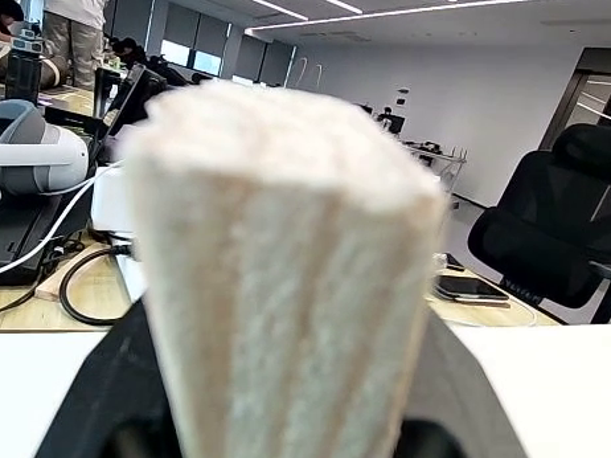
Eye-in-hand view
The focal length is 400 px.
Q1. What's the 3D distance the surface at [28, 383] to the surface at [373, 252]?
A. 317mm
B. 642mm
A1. A

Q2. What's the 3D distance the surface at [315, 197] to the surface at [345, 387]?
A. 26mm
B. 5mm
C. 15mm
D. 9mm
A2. A

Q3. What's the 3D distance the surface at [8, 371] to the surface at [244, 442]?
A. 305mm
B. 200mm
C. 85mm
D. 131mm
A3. A

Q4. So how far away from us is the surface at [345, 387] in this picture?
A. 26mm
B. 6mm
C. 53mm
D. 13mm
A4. C

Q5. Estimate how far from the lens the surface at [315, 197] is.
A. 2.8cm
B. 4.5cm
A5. B

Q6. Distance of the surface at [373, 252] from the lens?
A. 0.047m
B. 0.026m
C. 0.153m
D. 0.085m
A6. A

